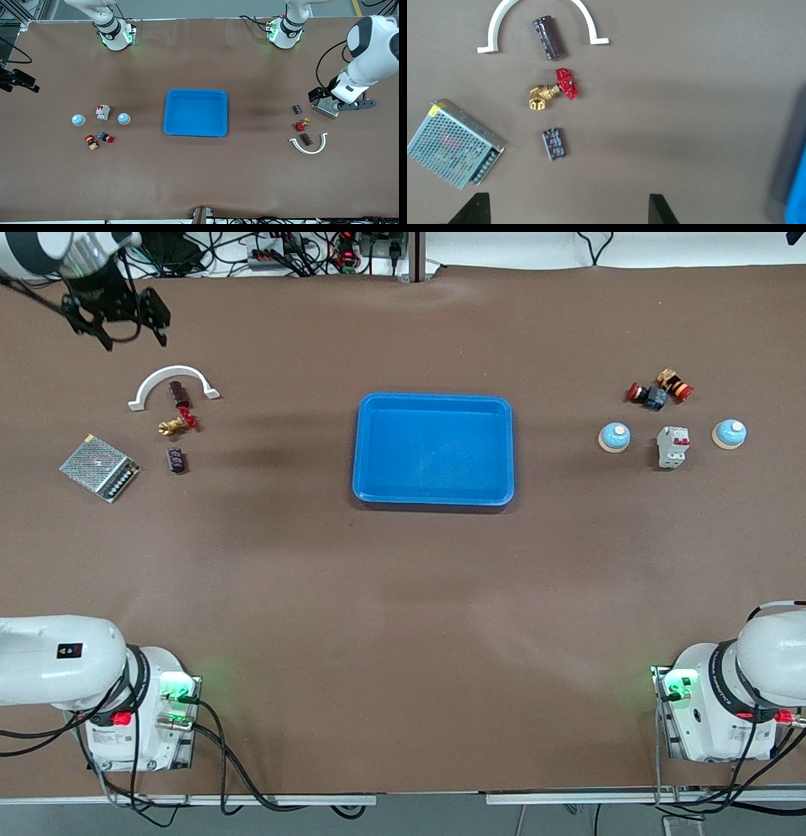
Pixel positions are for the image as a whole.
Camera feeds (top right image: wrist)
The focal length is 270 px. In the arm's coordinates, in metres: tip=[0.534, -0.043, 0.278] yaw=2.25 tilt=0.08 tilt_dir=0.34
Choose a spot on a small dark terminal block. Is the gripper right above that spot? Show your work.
Small dark terminal block: pixel (554, 143)
Going straight down, the gripper lands at: (584, 116)
Gap right in the image ~ -0.048 m
Gap up in the image ~ -0.039 m
Image right, in the arm's axes = (cos(yaw), sin(yaw)) = (cos(2.25), sin(2.25)) = (-0.628, 0.778)
Image up, in the arm's axes = (-sin(yaw), cos(yaw)) = (-0.778, -0.628)
Move = gap right * image right + gap up * image up = -0.048 * (-0.628, 0.778) + (-0.039) * (-0.778, -0.628) = (0.060, -0.013) m
Target = tip + move = (0.534, -0.043) + (0.060, -0.013) = (0.594, -0.056) m
Distance to move = sqrt(0.060**2 + (-0.013)**2) = 0.061 m
Lined up (within 0.02 m)? 0.061 >= 0.02, so no
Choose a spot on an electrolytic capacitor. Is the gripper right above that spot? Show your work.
Electrolytic capacitor: pixel (548, 38)
Going straight down, the gripper lands at: (584, 116)
Gap right in the image ~ -0.049 m
Gap up in the image ~ 0.124 m
Image right, in the arm's axes = (cos(yaw), sin(yaw)) = (cos(2.25), sin(2.25)) = (-0.628, 0.778)
Image up, in the arm's axes = (-sin(yaw), cos(yaw)) = (-0.778, -0.628)
Move = gap right * image right + gap up * image up = -0.049 * (-0.628, 0.778) + 0.124 * (-0.778, -0.628) = (-0.066, -0.116) m
Target = tip + move = (0.534, -0.043) + (-0.066, -0.116) = (0.468, -0.159) m
Distance to move = sqrt((-0.066)**2 + (-0.116)**2) = 0.133 m
Lined up (within 0.02 m)? 0.133 >= 0.02, so no
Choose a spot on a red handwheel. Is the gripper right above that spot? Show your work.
Red handwheel: pixel (567, 84)
Going straight down, the gripper lands at: (584, 116)
Gap right in the image ~ -0.022 m
Gap up in the image ~ 0.057 m
Image right, in the arm's axes = (cos(yaw), sin(yaw)) = (cos(2.25), sin(2.25)) = (-0.628, 0.778)
Image up, in the arm's axes = (-sin(yaw), cos(yaw)) = (-0.778, -0.628)
Move = gap right * image right + gap up * image up = -0.022 * (-0.628, 0.778) + 0.057 * (-0.778, -0.628) = (-0.031, -0.053) m
Target = tip + move = (0.534, -0.043) + (-0.031, -0.053) = (0.503, -0.096) m
Distance to move = sqrt((-0.031)**2 + (-0.053)**2) = 0.061 m
Lined up (within 0.02 m)? 0.061 >= 0.02, so no
